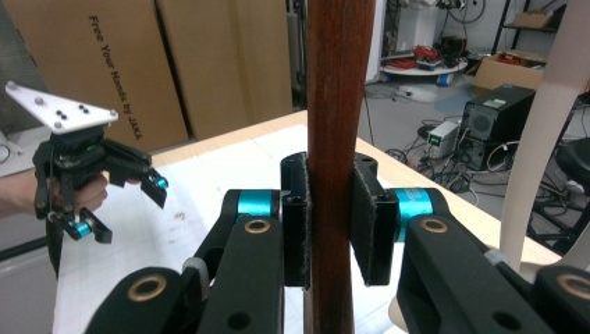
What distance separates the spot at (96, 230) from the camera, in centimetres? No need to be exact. 29 centimetres.
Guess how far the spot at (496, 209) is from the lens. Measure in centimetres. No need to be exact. 139 centimetres.
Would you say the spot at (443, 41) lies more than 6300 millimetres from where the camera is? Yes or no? No.
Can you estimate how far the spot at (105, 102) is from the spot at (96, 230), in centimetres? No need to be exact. 175 centimetres.
